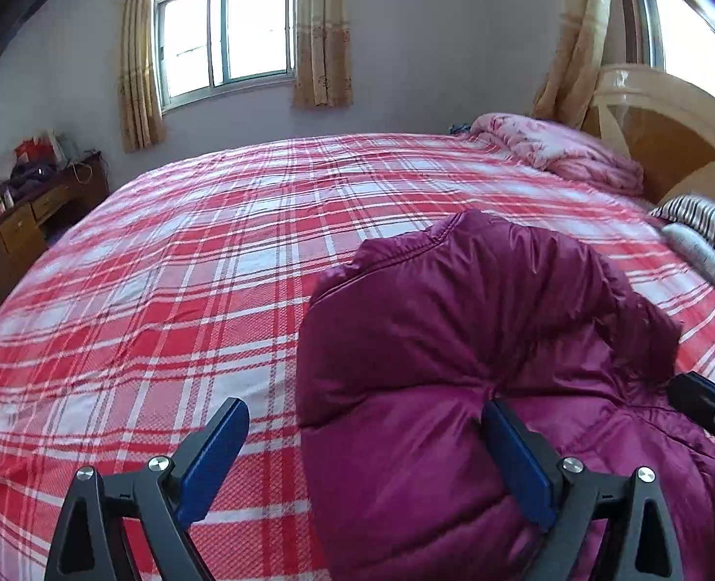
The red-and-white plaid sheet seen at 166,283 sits 10.1 inches from the camera.
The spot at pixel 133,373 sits 6.6 inches from the camera.
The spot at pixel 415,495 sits 3.0 inches from the camera.
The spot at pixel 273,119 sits 63.7 inches from the camera.
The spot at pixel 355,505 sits 3.1 inches from the camera.
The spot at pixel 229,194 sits 18.4 inches from the camera.
